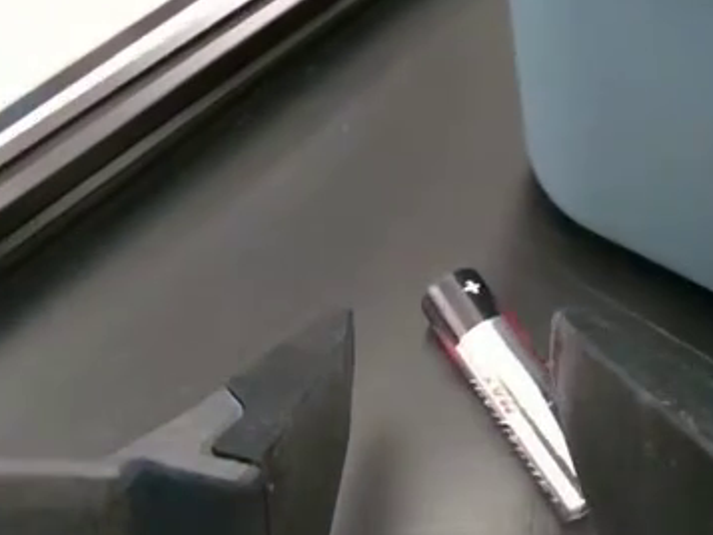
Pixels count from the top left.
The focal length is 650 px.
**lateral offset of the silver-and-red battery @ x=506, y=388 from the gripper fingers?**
right by 1.1 cm

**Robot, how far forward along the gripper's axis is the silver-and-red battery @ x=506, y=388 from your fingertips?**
1.0 cm

